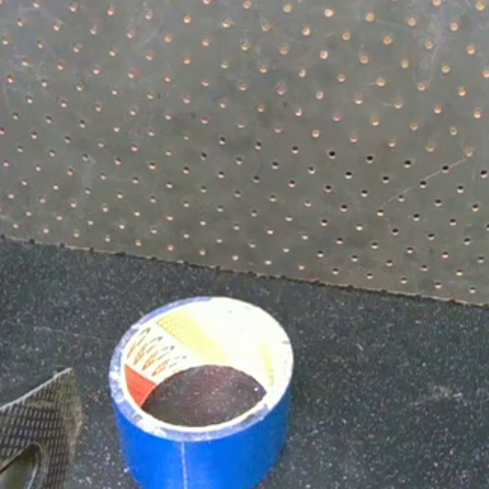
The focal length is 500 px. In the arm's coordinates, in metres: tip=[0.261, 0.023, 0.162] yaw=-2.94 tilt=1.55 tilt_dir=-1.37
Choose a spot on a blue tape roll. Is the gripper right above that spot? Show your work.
Blue tape roll: pixel (201, 390)
Spot straight below the gripper: below the image
Error right in the image ≈ -0.052 m
Error up in the image ≈ 0.130 m
Image right, in the arm's axes = (cos(yaw), sin(yaw)) = (cos(-2.94), sin(-2.94)) = (-0.980, -0.200)
Image up, in the arm's axes = (-sin(yaw), cos(yaw)) = (0.200, -0.980)
Move = error right × image right + error up × image up = -0.052 × (-0.980, -0.200) + 0.130 × (0.200, -0.980) = (0.077, -0.117) m
Target = tip + move = (0.261, 0.023) + (0.077, -0.117) = (0.338, -0.094) m
Distance to move = √(0.077² + (-0.117)²) = 0.140 m
Lined up (within 0.02 m)? 0.140 ≥ 0.02, so no
